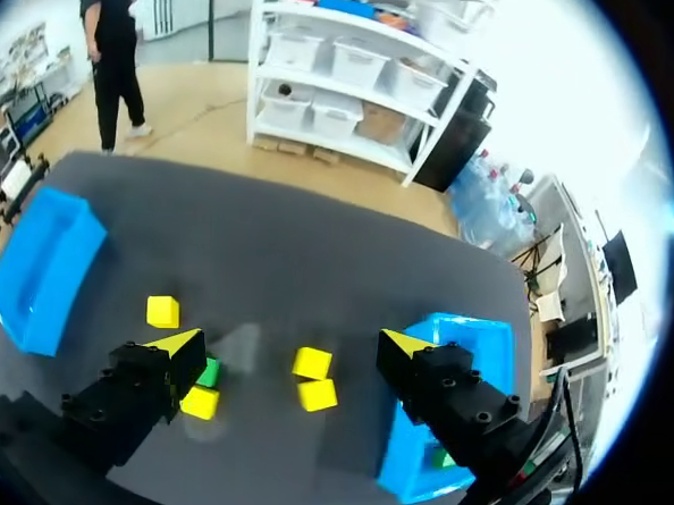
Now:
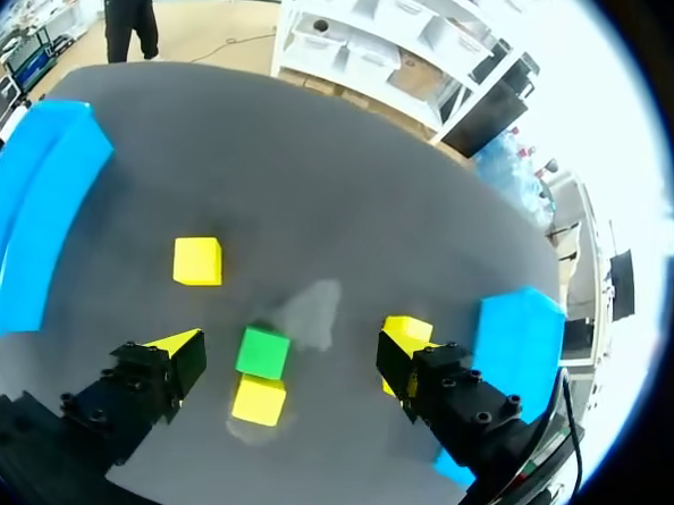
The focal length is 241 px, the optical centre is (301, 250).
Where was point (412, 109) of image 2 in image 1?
[381, 156]
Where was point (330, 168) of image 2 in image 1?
[255, 242]
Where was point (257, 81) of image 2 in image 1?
[206, 174]
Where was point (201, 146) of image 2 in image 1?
[167, 233]
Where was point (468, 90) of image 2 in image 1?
[430, 126]
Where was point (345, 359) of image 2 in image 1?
[267, 379]
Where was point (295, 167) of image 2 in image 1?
[229, 244]
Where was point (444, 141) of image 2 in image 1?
[415, 181]
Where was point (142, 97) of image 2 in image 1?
[125, 189]
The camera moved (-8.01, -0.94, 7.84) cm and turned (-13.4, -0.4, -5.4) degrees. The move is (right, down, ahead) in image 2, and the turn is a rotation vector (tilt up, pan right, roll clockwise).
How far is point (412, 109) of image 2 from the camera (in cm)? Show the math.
Same point in image 1: (381, 156)
Lens distortion: too large to triangulate
Depth by eye: about 111.9 cm
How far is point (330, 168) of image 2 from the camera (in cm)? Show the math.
Same point in image 1: (255, 242)
Lens distortion: small
Corrected for the turn = (255, 242) rotated by (13.4, 0.4, 5.4) degrees = (259, 180)
Parallax in x = 259 - 330 = -71 px
Pixels from centre = 259 - 301 = -42 px
Depth = (focal length * move right - pixels from centre * move ahead) / parallax = (241 * (-8.01) - (-42) * 7.84) / (-71) = (-1930.41 - (-329.28)) / (-71) = -1601.13 / (-71) = 22.6 cm
